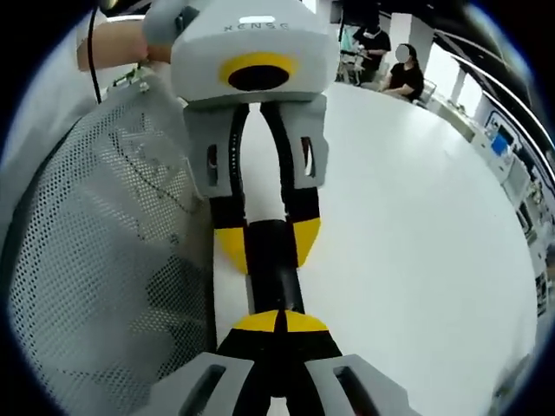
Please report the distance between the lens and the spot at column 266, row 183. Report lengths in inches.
8.3 in
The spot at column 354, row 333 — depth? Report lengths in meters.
0.125 m
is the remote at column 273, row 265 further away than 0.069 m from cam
yes
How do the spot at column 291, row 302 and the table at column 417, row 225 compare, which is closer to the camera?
the spot at column 291, row 302
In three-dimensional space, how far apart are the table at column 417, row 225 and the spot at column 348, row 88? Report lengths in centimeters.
60.4 cm
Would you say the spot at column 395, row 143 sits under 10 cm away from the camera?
no
